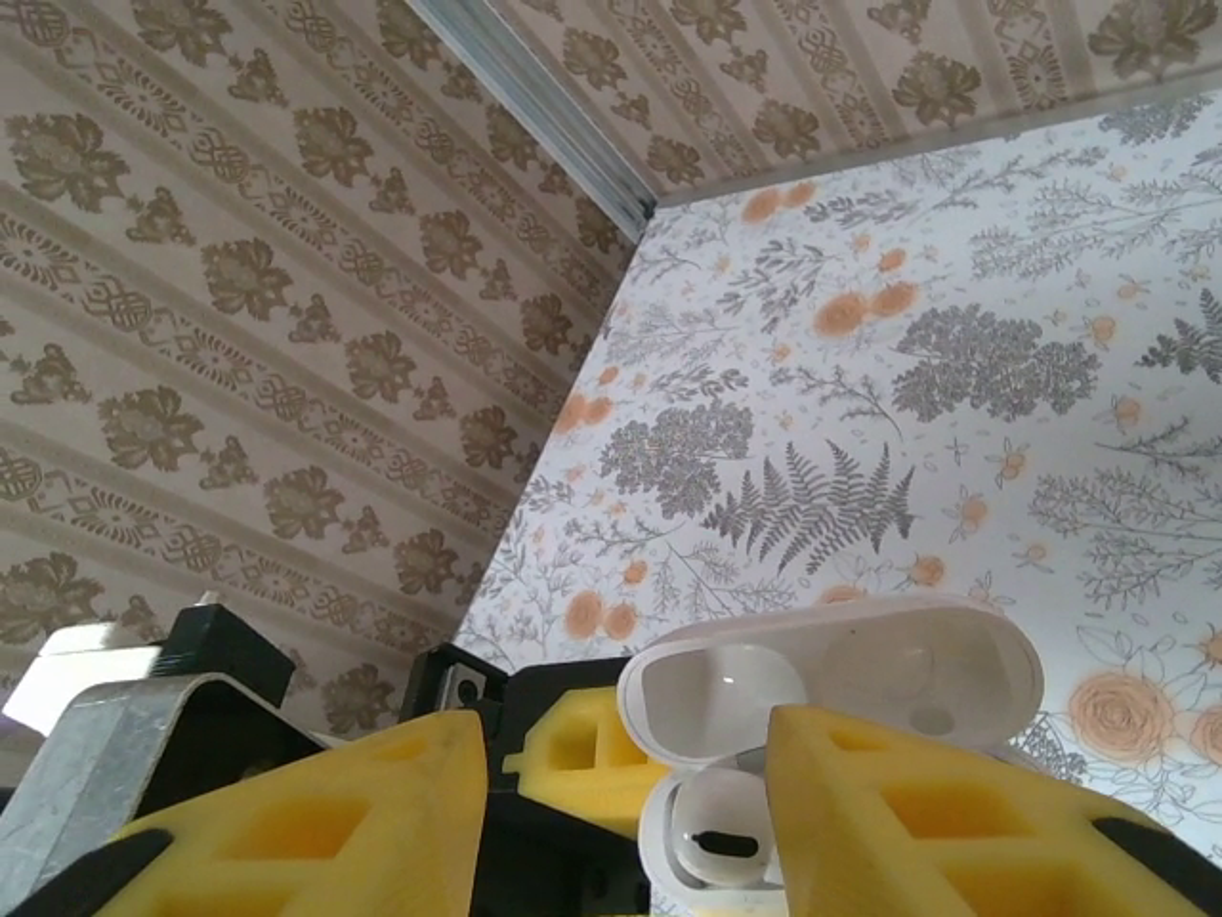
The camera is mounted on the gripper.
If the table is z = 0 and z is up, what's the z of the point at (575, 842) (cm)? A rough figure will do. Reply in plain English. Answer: Its height is 29 cm.
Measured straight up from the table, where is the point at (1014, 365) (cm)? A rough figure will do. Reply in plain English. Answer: Its height is 0 cm.
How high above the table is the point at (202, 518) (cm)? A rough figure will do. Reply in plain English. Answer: Its height is 22 cm.
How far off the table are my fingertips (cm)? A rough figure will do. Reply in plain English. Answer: The drop is 34 cm.
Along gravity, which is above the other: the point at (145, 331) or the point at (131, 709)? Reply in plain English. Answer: The point at (131, 709) is higher.
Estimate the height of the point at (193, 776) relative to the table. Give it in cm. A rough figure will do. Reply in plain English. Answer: Its height is 37 cm.
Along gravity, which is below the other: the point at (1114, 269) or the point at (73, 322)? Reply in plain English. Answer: It's the point at (1114, 269).
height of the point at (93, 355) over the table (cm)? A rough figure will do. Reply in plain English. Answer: Its height is 35 cm.
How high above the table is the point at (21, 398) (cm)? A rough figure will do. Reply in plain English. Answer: Its height is 37 cm.
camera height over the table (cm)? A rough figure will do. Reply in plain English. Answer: It's 42 cm up.
